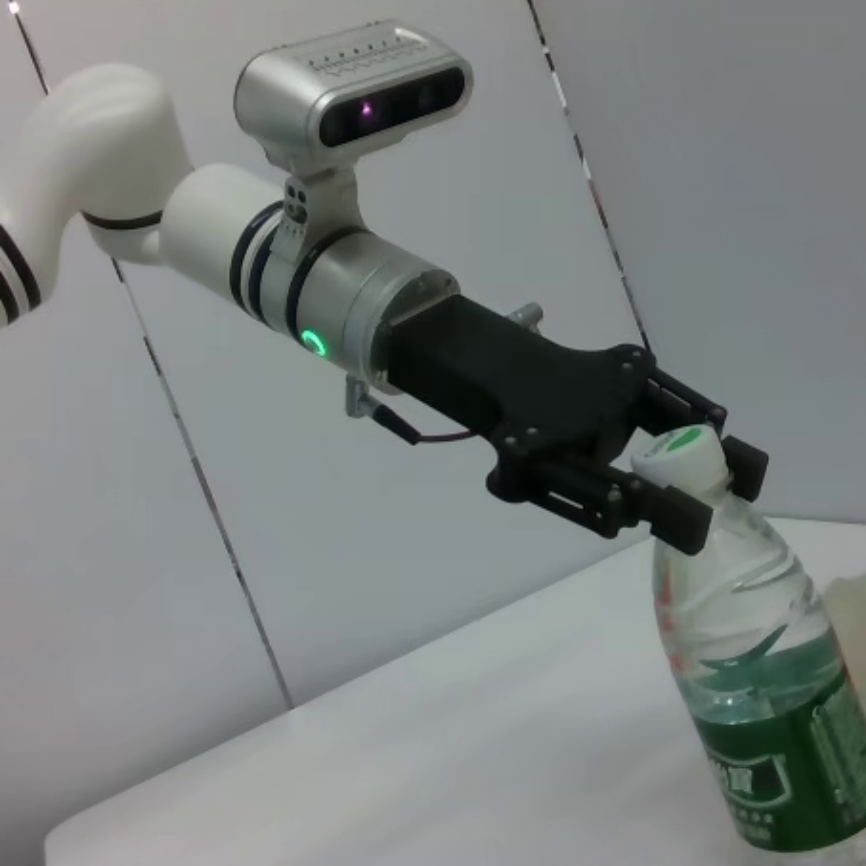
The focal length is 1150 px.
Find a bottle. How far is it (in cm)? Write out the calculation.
Position in the image: (767, 675)
Opposite edges: (677, 687), (835, 629)
Size in the image = sqrt((835 - 677)^2 + (687 - 629)^2) = 168 px
True size ≈ 6.3 cm
Depth = focal length * true size / size in the image = 1150 * 6.3 / 168 = 43.1 cm
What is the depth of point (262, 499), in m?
0.94
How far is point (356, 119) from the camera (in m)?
0.43
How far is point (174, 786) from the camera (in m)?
0.84
